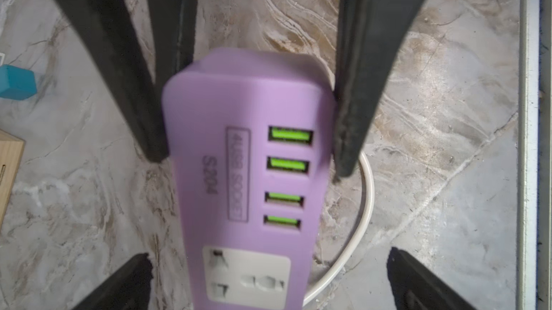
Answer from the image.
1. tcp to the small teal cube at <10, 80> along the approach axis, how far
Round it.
Only counting the approach direction, the small teal cube at <10, 80> is forward of the fingertip plane by 8 inches.
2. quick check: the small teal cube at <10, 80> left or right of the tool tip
Relative to my fingers, the small teal cube at <10, 80> is on my left.
